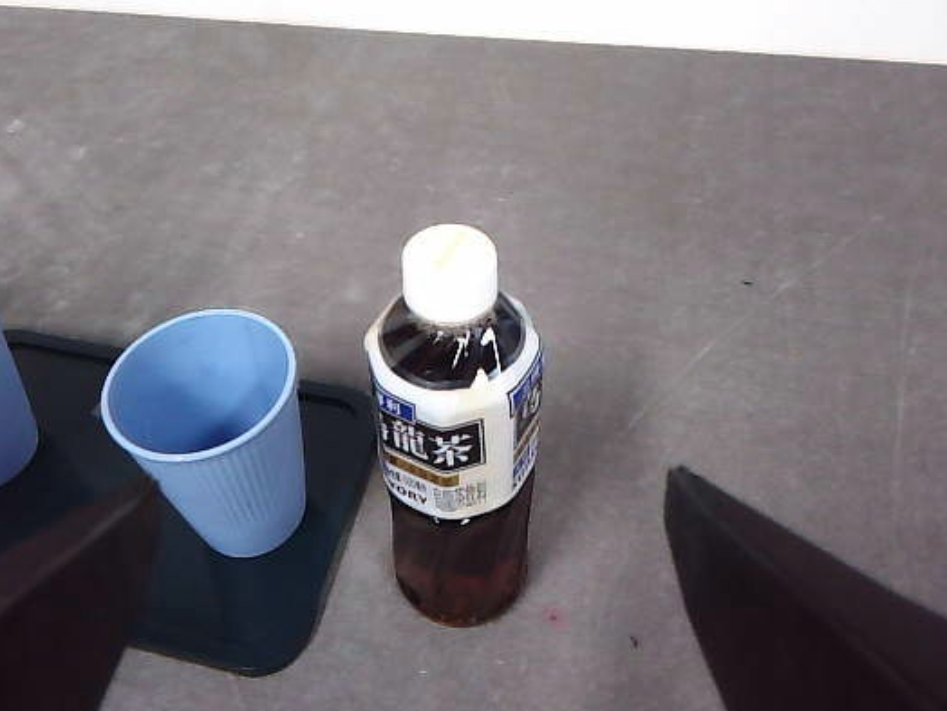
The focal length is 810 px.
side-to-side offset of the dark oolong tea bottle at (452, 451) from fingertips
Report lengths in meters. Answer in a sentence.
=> With respect to the gripper tips, the lateral displacement of the dark oolong tea bottle at (452, 451) is 0.013 m right.
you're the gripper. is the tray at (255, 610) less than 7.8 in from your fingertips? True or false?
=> false
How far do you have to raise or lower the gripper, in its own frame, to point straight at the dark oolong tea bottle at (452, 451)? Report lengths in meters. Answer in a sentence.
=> In gripper coordinates, the vertical correction needed to align with the dark oolong tea bottle at (452, 451) is 0.076 m down.
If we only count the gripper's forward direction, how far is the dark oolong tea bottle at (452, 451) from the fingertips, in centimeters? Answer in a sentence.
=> To be level with the dark oolong tea bottle at (452, 451), the gripper must still advance 13.7 cm.
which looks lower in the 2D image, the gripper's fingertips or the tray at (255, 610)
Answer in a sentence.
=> In the 2D image, the tray at (255, 610) appears lower than the gripper's fingertips.
